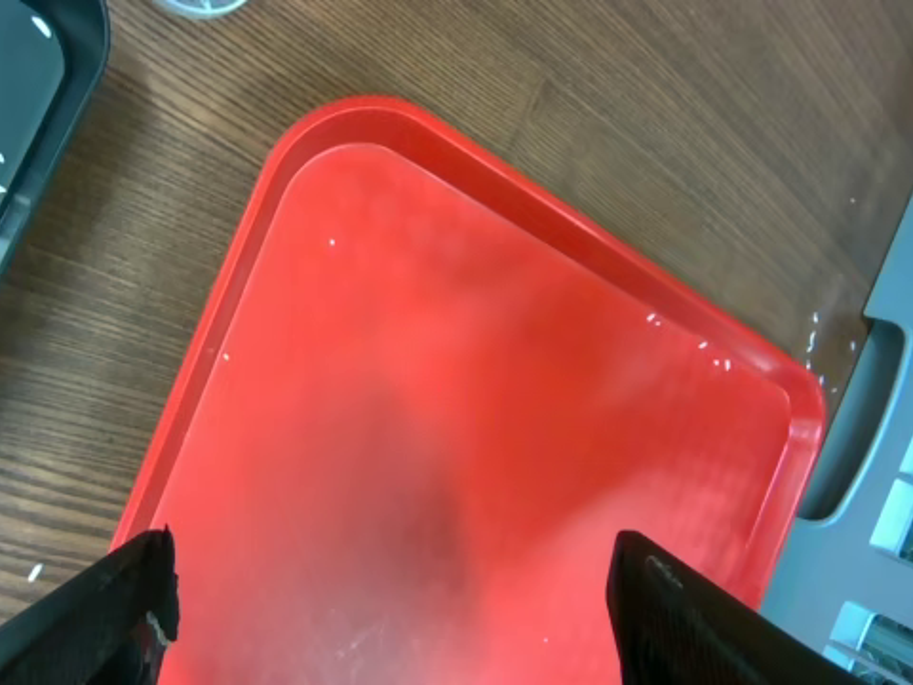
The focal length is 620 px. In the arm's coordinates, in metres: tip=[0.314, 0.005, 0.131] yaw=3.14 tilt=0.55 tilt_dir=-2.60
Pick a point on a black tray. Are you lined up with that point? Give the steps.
Black tray: at (21, 124)
Going straight down, the gripper lands at: (210, 376)
Error right in the picture ≈ -0.050 m
Error up in the picture ≈ 0.081 m
Picture right, in the arm's axes = (cos(yaw), sin(yaw)) = (cos(3.14), sin(3.14)) = (-1.000, 0.002)
Picture up, in the arm's axes = (-sin(yaw), cos(yaw)) = (-0.002, -1.000)
Move = error right × picture right + error up × picture up = -0.050 × (-1.000, 0.002) + 0.081 × (-0.002, -1.000) = (0.050, -0.081) m
Target = tip + move = (0.314, 0.005) + (0.050, -0.081) = (0.364, -0.076) m
Distance to move = √(0.050² + (-0.081)²) = 0.095 m
Lined up (within 0.02 m)? 0.095 ≥ 0.02, so no
